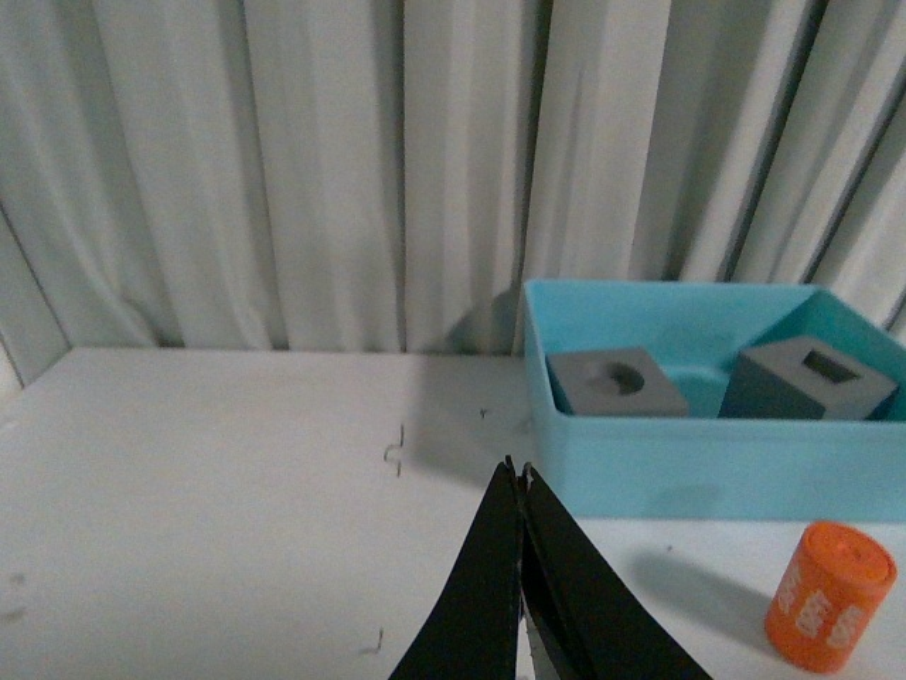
fingertip advance needed to reach the cylinder: 12.3 cm
sideways and up-down gripper shift to the cylinder: Right 20.3 cm, then down 20.7 cm
